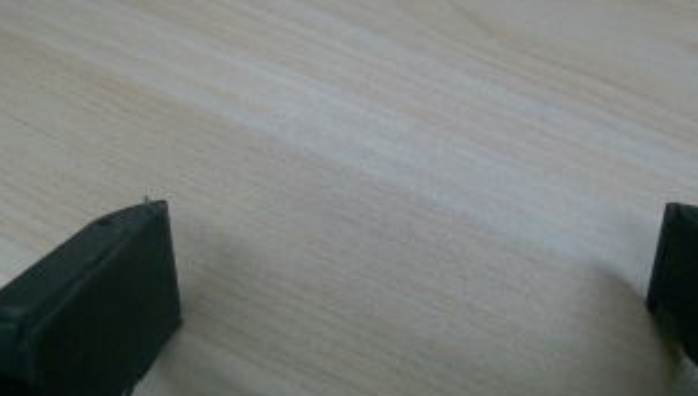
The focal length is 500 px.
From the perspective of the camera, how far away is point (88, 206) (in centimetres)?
11.0

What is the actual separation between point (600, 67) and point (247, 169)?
3.52 inches

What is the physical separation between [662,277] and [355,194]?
59 mm

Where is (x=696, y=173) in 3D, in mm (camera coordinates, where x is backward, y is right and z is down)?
(-108, 78, -5)

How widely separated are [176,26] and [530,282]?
0.354ft

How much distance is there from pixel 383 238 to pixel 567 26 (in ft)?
0.25

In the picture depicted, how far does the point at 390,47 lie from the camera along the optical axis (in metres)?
0.13

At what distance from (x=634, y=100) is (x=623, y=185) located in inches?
0.97

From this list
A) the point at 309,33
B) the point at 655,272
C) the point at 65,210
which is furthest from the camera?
the point at 309,33

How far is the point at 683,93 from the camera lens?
0.385 ft

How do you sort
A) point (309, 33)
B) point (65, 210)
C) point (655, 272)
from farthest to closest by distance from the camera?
1. point (309, 33)
2. point (65, 210)
3. point (655, 272)

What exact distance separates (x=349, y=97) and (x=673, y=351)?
0.09 m

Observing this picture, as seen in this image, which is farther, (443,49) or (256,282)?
(443,49)

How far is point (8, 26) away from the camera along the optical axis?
13.4 centimetres

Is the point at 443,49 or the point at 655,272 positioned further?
the point at 443,49

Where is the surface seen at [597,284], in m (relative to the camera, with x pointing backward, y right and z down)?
(-0.098, 0.050, 0.017)

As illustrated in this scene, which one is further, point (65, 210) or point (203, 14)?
point (203, 14)

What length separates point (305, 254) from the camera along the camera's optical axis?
0.338 ft

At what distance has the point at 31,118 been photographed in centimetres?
12.1

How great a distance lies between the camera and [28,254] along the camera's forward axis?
105 millimetres

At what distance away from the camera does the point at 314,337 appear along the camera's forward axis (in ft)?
0.31

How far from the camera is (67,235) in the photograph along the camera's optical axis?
106 millimetres

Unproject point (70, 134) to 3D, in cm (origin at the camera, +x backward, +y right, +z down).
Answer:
(-11.8, -6.5, -1.5)
